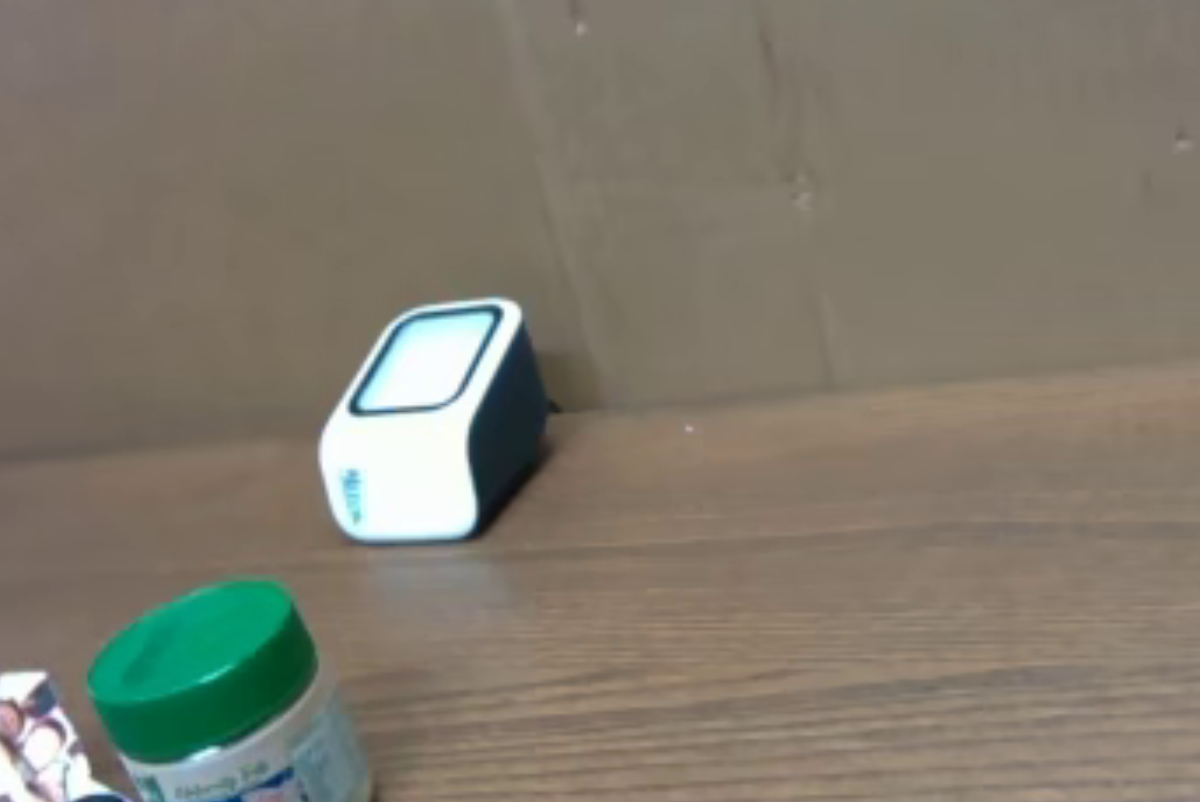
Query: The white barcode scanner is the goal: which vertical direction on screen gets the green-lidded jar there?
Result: up
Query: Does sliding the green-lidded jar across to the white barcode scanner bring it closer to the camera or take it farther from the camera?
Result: farther
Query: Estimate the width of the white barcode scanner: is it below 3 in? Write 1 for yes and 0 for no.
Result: 0
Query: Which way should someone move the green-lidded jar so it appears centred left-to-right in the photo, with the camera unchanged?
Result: right
